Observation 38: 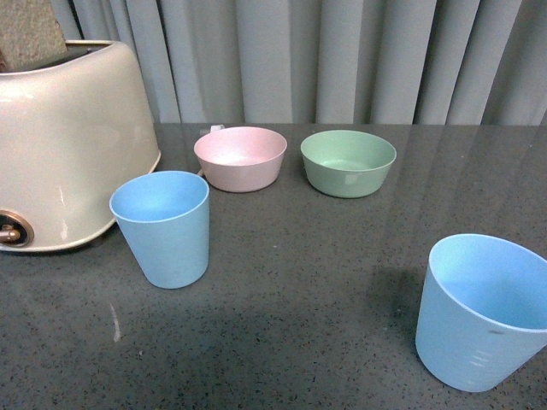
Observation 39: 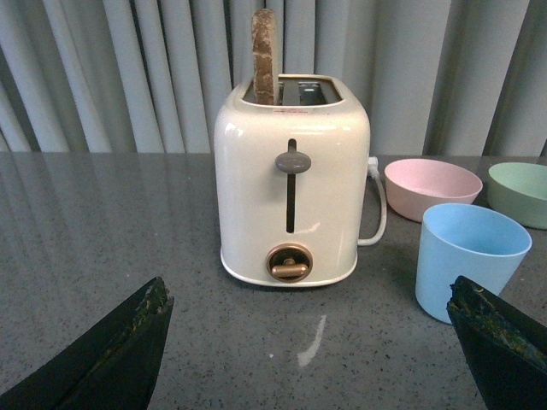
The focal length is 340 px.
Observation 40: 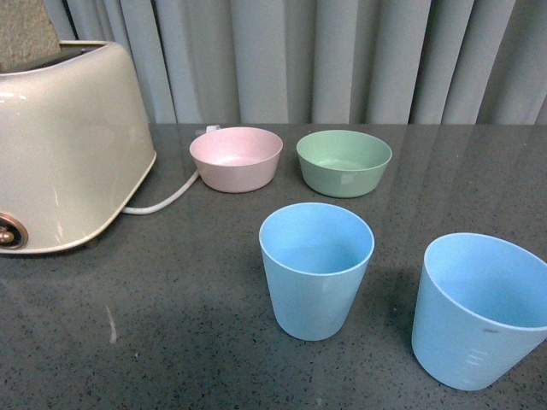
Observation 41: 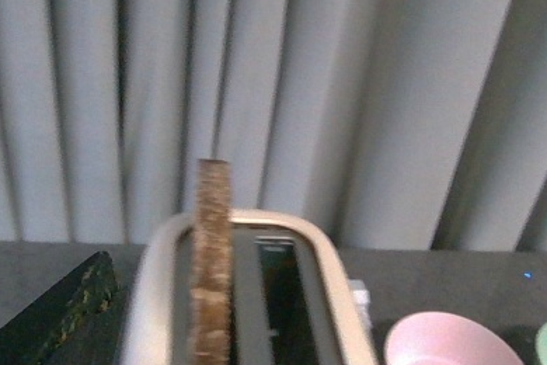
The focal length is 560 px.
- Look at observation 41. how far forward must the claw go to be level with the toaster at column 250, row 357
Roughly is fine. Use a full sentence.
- The forward distance from the fingertips along the gripper's axis to the toaster at column 250, row 357 is 5 inches.
